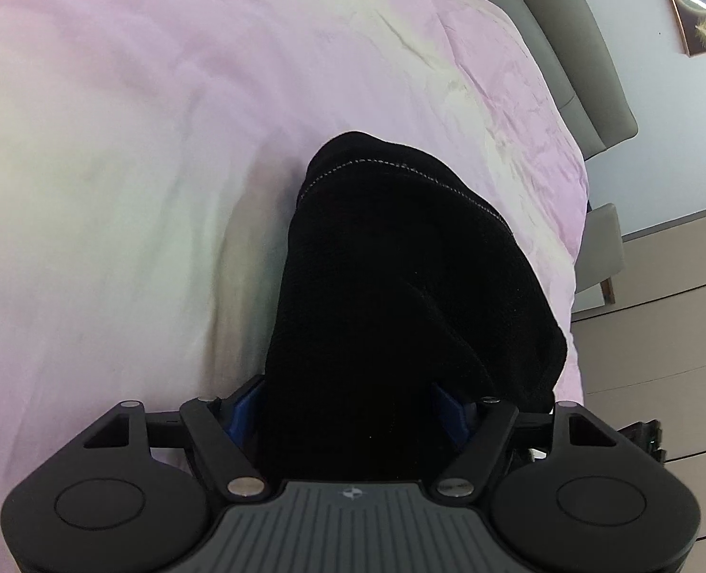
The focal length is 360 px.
Guess how far the folded black pants at (398, 291) is from the lens. (in inches) Round it. Tell me briefly.
=> It's 5 inches away.
what depth is the pink bedspread at (136, 172) at
(in inches) Round it. Tell me briefly.
=> Roughly 5 inches from the viewpoint.
Checking: how far is the pink bedspread at (136, 172) from the folded black pants at (398, 291) in inches? Round it. Tell me briefly.
=> Just about 5 inches.
how far is it the spot at (247, 233) to the spot at (606, 199)
(in inches) Round it. Tell me briefly.
=> ~71 inches
Is the spot at (606, 199) or the spot at (247, 233) the nearer one? Tell me briefly.
=> the spot at (247, 233)
What's the depth to the spot at (228, 92) in inches? Round it. Tell me briefly.
=> That's 6 inches.
